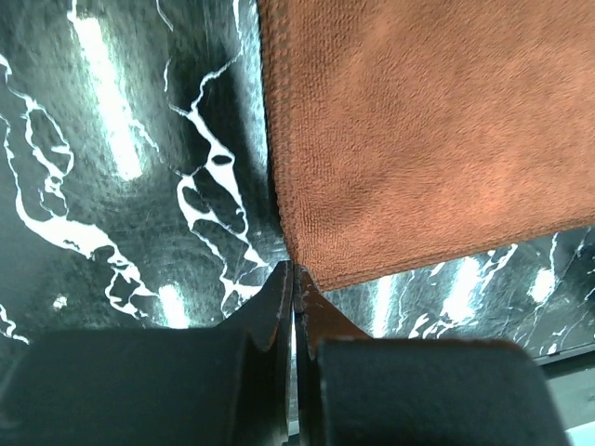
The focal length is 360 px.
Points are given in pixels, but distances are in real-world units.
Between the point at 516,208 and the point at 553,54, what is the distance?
73mm

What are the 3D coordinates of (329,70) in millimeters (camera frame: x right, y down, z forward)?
(11, -55, 126)

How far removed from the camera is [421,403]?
30 mm

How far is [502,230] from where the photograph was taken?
0.630ft

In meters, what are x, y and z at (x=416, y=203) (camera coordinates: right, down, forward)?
(0.054, -0.011, 0.166)

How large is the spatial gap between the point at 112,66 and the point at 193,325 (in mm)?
120

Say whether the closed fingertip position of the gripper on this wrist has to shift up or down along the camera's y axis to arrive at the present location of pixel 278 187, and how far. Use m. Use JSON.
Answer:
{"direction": "up", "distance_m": 0.035}

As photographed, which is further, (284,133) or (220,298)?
(220,298)

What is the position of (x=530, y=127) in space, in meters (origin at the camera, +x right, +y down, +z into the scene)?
(0.102, -0.043, 0.158)

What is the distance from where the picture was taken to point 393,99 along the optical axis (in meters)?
0.138

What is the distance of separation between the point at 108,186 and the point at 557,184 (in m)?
0.206

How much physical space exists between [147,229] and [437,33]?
5.18 inches

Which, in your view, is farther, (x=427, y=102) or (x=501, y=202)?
(x=501, y=202)

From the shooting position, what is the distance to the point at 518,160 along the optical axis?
0.545 feet

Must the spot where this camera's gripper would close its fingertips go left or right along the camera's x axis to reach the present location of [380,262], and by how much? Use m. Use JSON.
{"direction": "right", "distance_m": 0.043}

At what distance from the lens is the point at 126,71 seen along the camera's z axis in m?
0.113

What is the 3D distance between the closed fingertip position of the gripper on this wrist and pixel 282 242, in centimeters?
2.0

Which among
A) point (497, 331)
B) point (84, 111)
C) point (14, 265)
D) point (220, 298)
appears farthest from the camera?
point (497, 331)

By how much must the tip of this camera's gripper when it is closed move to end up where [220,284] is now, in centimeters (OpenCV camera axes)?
(-3.5, 0.8, 2.0)

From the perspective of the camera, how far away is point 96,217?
0.136 meters

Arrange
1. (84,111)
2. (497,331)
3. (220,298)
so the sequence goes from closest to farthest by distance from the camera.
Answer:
(84,111)
(220,298)
(497,331)

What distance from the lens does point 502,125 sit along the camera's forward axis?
0.506 ft

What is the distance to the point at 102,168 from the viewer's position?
0.127 meters

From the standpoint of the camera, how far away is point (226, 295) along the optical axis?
173mm

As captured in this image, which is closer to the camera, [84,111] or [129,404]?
[129,404]

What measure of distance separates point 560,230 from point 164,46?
0.220 m

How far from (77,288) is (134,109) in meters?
0.082
